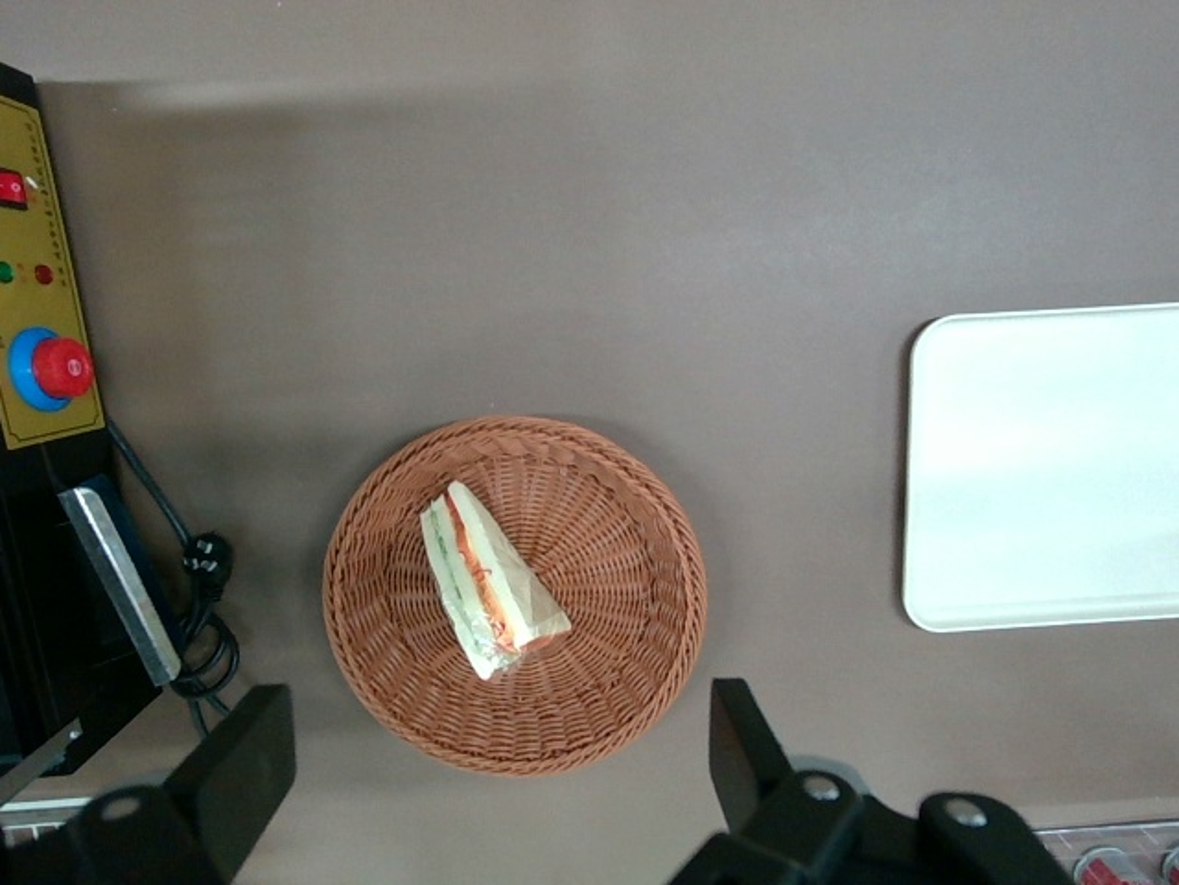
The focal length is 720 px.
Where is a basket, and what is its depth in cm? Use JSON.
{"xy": [608, 554], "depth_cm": 58.2}
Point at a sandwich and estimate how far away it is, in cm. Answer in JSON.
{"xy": [489, 581], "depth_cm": 49.8}
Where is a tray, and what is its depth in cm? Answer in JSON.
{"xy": [1050, 480], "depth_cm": 58.4}
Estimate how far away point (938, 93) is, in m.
0.53
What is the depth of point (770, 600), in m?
0.61
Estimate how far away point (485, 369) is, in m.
0.56
